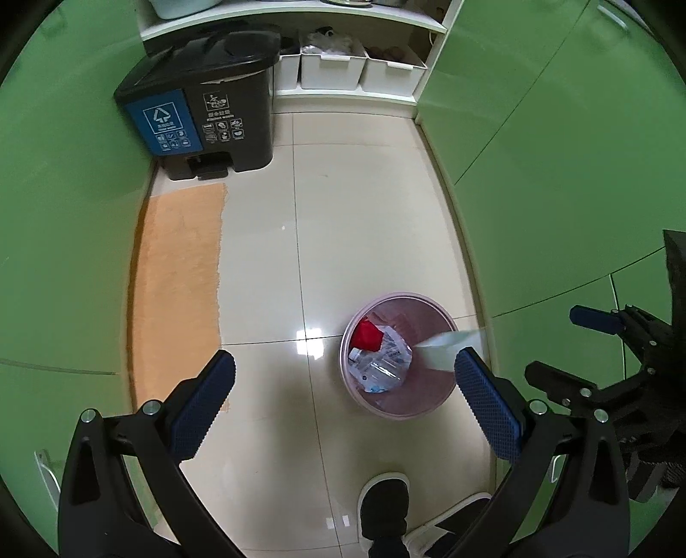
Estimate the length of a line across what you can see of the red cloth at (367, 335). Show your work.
Real size ≈ 5.7 cm
Opposite edges: (364, 349), (370, 322)
Size in the image = √((370 − 364)² + (349 − 322)²) = 28 px
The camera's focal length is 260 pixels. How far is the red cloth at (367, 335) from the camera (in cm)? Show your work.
Depth = focal length × real size / size in the image = 260 × 5.7 / 28 = 52.9 cm
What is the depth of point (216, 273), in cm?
60.1
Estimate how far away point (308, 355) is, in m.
0.578
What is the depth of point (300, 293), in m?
0.618
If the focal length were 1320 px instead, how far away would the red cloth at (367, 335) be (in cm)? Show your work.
Depth = focal length × real size / size in the image = 1320 × 5.7 / 28 = 268.7 cm
